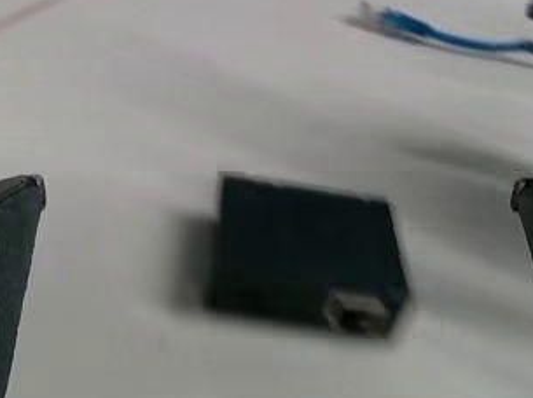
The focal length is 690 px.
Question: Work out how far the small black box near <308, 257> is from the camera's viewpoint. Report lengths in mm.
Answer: Relative to the camera, the small black box near <308, 257> sits at a depth of 180 mm.

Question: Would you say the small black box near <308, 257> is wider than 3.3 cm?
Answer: Yes.

